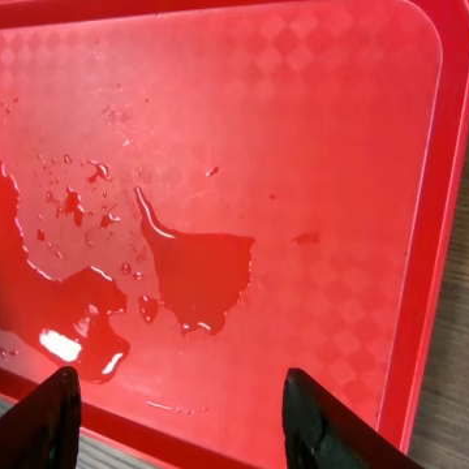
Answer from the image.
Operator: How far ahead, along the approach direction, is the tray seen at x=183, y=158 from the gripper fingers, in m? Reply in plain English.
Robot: Around 0.186 metres forward.
